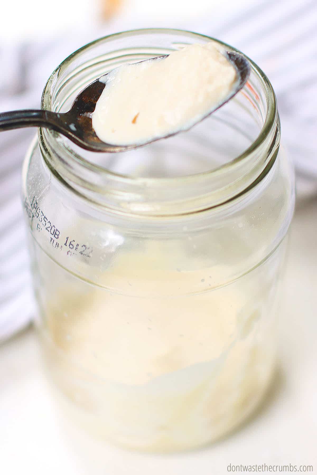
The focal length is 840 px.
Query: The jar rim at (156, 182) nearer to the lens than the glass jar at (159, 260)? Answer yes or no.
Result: yes
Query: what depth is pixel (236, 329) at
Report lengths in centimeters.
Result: It's about 31.0 cm away.
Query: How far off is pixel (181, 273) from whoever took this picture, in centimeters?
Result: I'd estimate 29.5 cm.
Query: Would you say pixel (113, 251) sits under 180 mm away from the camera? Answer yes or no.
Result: no
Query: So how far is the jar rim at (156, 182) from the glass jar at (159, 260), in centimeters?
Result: About 5.7 cm.
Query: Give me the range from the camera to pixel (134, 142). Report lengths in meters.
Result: About 0.272 m.
